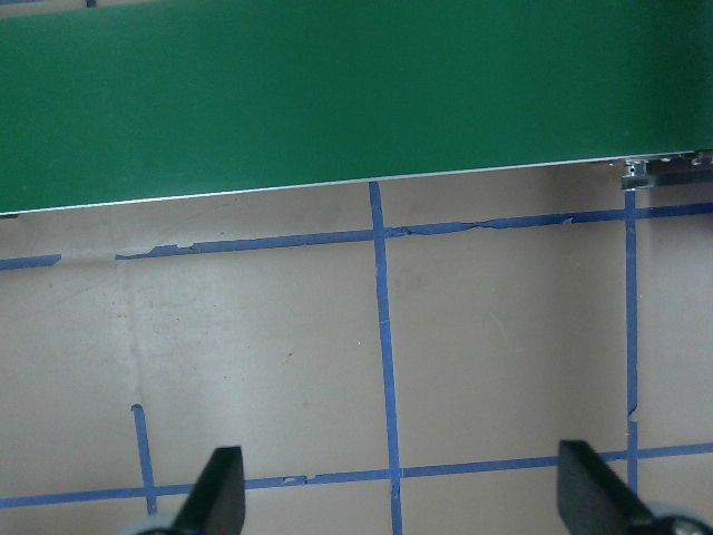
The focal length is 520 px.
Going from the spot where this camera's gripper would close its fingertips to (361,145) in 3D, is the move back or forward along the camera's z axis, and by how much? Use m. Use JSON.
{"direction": "forward", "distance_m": 0.245}

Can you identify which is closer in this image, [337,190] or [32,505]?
[337,190]

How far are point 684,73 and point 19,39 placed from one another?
0.516 meters

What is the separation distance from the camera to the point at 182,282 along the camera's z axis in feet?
1.613

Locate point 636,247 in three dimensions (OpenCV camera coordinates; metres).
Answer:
(0.262, -0.019, 0.488)

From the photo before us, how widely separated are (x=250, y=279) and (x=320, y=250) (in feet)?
0.237

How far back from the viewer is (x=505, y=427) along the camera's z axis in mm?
512

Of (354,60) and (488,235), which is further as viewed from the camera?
(488,235)

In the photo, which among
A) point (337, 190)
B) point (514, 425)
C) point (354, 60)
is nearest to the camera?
point (354, 60)

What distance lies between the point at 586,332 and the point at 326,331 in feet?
0.820

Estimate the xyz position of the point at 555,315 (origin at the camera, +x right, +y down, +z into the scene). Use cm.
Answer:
(18.8, 4.6, 49.7)

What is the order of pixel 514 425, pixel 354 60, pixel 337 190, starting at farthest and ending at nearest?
1. pixel 514 425
2. pixel 337 190
3. pixel 354 60

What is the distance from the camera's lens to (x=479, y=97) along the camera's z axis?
40.1cm

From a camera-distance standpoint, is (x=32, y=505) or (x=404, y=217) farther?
(x=32, y=505)

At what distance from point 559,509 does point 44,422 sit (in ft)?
1.720

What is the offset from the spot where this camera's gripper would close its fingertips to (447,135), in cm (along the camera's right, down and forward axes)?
(5.7, -16.1, 24.4)

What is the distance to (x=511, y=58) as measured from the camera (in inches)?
15.69

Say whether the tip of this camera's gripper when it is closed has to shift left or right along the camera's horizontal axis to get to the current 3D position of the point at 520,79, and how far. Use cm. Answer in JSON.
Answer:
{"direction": "right", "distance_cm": 11.3}

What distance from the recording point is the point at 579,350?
502 mm

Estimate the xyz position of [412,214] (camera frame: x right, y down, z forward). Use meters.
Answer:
(0.050, -0.050, 0.484)

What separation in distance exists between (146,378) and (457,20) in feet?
1.388

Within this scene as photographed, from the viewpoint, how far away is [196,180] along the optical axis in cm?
40.9

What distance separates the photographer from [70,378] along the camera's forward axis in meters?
0.503

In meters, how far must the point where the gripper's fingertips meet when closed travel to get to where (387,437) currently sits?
0.370

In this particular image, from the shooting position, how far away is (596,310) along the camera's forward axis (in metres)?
0.496

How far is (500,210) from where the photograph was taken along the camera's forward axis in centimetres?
48.3

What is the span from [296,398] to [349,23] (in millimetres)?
338
